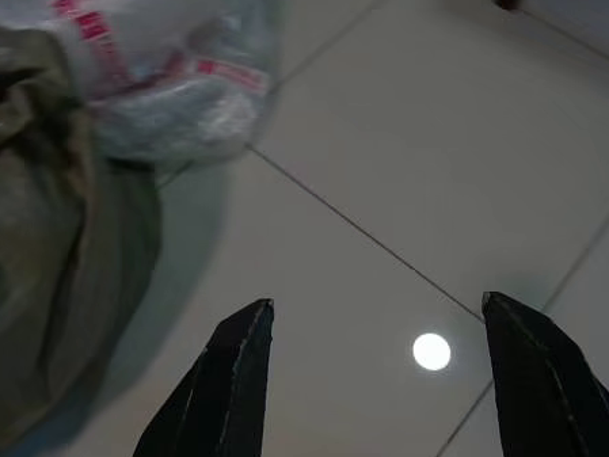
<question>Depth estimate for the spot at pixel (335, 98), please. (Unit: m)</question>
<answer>1.000 metres</answer>
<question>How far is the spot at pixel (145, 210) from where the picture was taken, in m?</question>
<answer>0.869 metres</answer>
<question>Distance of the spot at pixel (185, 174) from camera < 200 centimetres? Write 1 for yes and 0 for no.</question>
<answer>1</answer>
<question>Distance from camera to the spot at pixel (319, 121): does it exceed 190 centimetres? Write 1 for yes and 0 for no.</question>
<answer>0</answer>
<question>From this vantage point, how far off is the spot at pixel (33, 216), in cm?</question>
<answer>52.7 centimetres</answer>
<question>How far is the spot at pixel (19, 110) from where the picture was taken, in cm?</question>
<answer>52.5 centimetres</answer>
